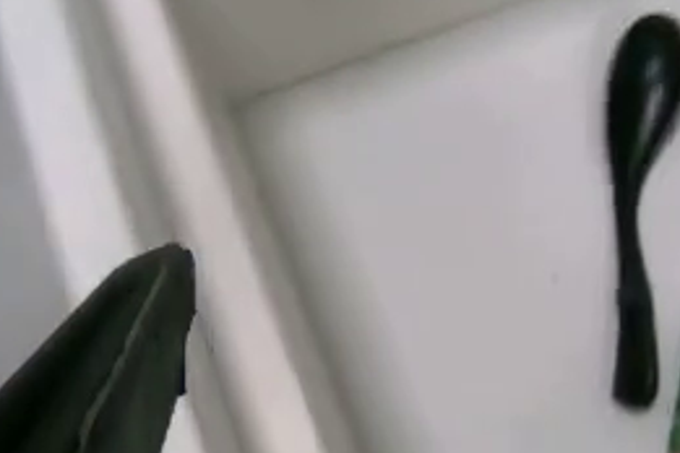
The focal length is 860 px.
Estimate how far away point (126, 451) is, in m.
0.100
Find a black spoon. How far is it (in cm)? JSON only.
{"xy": [655, 55], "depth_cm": 36.6}
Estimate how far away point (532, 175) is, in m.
0.385
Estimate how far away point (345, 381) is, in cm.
35.6
